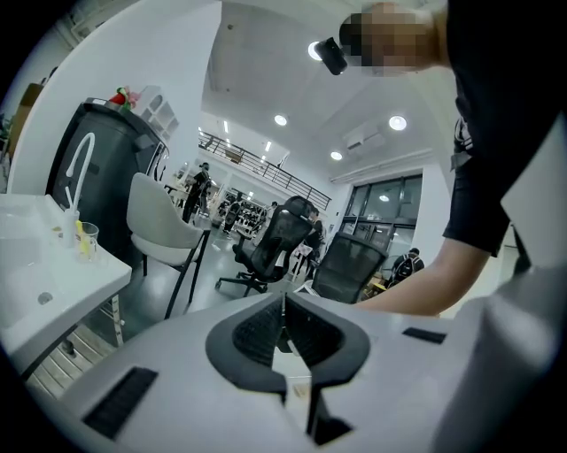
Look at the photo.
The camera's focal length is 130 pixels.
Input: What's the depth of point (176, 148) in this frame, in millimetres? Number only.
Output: 2222
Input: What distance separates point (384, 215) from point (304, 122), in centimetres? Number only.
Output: 511.1
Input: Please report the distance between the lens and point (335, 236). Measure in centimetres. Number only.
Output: 102.8
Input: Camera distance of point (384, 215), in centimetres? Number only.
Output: 437.7
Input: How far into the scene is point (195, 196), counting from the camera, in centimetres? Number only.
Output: 313.7
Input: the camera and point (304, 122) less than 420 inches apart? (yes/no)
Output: Yes
